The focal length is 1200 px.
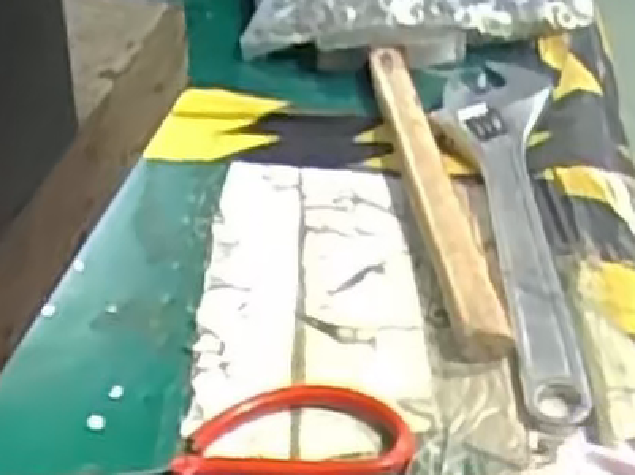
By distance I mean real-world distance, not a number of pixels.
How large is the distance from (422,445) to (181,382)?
11.5 centimetres

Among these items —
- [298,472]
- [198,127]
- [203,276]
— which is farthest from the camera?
[198,127]

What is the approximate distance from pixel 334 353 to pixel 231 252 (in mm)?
90

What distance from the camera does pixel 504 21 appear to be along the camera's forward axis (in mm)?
790

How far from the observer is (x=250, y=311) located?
598 millimetres

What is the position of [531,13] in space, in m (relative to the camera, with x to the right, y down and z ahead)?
(0.141, -0.148, 0.795)

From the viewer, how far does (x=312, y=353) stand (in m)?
0.58

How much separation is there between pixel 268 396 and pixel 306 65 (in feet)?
1.02

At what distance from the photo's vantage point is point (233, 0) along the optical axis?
2.797 ft

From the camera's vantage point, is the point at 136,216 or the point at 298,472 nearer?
the point at 298,472

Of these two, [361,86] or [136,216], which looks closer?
[136,216]

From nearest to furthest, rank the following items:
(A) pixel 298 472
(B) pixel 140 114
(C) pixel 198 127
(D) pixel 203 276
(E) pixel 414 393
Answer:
(B) pixel 140 114
(A) pixel 298 472
(E) pixel 414 393
(D) pixel 203 276
(C) pixel 198 127

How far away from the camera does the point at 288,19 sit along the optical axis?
0.78 meters

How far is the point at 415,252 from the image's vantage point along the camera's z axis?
638 mm

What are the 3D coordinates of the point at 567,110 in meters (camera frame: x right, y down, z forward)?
(0.151, -0.077, 0.729)

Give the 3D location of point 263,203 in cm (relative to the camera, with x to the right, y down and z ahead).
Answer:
(-3.0, -1.9, 67.3)

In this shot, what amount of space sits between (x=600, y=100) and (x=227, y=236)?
0.837 feet

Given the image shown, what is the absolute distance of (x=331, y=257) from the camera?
2.075 feet

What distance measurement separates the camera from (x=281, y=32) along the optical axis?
785 mm

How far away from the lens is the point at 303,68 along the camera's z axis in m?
0.78

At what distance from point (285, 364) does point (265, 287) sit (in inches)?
2.25

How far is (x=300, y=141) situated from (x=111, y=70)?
0.57 metres
